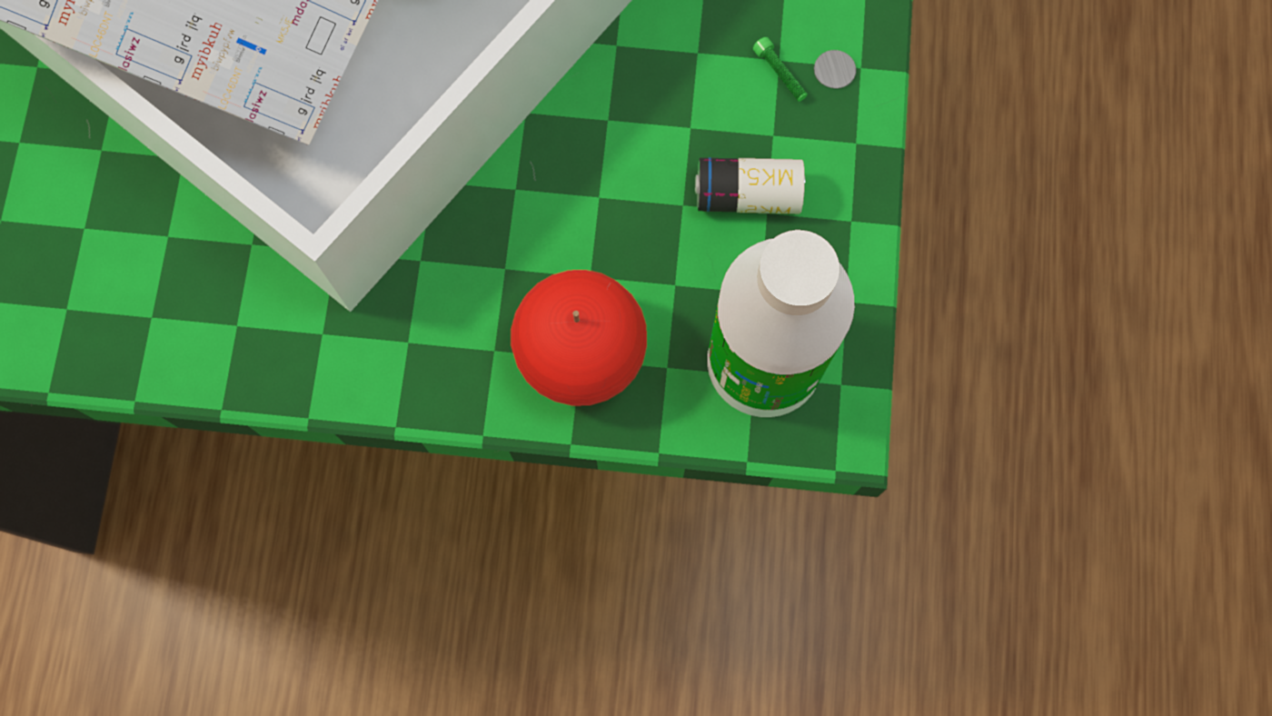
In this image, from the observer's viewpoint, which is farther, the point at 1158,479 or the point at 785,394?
the point at 1158,479

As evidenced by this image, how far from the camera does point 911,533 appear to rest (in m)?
1.399

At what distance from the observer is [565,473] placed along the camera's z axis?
1.414 meters

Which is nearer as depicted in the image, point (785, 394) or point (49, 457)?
point (785, 394)

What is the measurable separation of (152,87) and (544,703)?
84.9 centimetres

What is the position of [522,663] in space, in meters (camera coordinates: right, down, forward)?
(-0.115, 0.311, 1.364)

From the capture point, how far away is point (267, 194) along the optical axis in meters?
0.660

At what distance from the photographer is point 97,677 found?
1360 mm

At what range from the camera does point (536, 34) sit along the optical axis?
0.616 m

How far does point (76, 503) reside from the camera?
1.338m

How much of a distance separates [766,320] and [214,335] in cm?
28.0

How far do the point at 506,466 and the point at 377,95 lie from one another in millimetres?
783

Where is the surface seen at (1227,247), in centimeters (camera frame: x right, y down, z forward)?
(65.3, -12.2, 148.1)

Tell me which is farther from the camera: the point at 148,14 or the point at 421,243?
the point at 421,243

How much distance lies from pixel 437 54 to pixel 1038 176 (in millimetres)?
992

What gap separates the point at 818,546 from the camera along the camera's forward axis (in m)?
1.395

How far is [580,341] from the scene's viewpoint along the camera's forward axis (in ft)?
1.921
